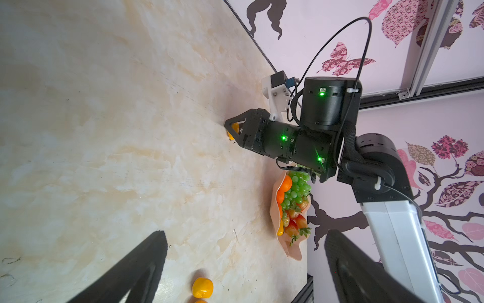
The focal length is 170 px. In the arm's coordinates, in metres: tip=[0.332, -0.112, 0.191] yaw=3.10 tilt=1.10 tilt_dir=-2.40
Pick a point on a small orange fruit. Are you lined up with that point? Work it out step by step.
Small orange fruit: pixel (286, 185)
Spot straight below the gripper: (120, 212)
Error right in the picture ≈ 0.355 m
Error up in the picture ≈ 0.028 m
Picture right, in the arm's axes = (cos(yaw), sin(yaw)) = (cos(3.10), sin(3.10)) = (-0.999, 0.042)
Picture up, in the arm's axes = (-sin(yaw), cos(yaw)) = (-0.042, -0.999)
Move = error right * picture right + error up * picture up = 0.355 * (-0.999, 0.042) + 0.028 * (-0.042, -0.999) = (-0.356, -0.013) m
Target = tip + move = (0.332, -0.112) + (-0.356, -0.013) = (-0.024, -0.125) m
Distance to move = sqrt((-0.356)^2 + (-0.013)^2) = 0.356 m
Lined up (within 0.02 m)? 0.356 >= 0.02, so no
